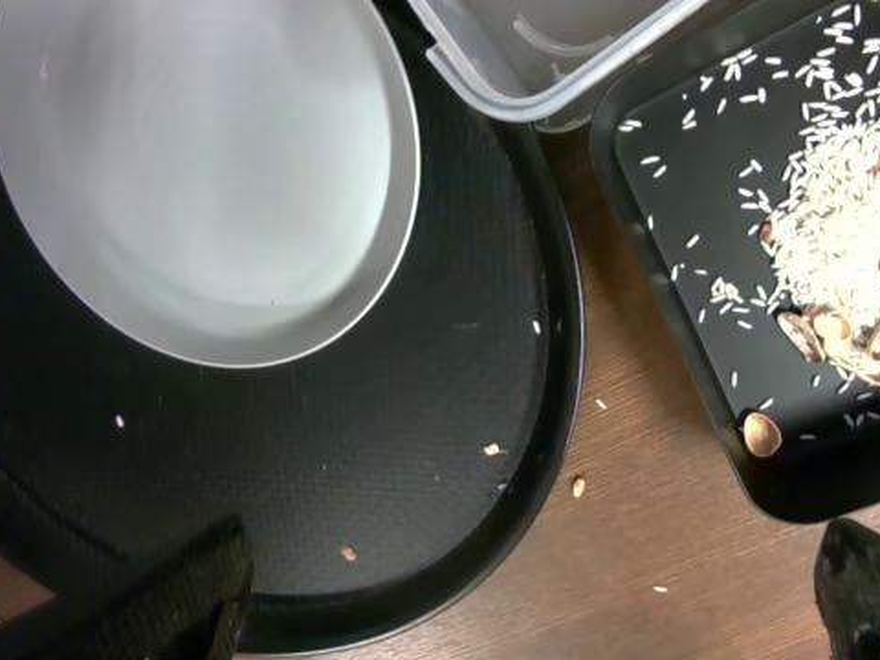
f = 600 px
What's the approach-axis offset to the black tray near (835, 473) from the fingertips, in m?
0.134 m

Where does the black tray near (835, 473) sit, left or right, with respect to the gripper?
right

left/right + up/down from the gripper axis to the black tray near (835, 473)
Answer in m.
0.130 m to the right and 0.091 m down

